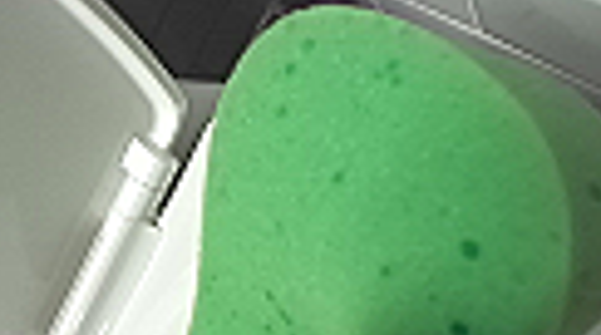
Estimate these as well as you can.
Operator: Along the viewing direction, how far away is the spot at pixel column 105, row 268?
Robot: 0.258 m
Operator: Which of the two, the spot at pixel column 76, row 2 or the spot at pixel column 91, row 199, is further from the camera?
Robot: the spot at pixel column 91, row 199
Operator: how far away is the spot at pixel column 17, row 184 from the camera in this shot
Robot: 0.234 m
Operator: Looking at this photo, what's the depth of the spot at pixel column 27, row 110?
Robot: 0.222 m
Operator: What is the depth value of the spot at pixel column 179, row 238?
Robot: 0.254 m
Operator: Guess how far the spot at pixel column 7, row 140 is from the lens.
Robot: 0.223 m
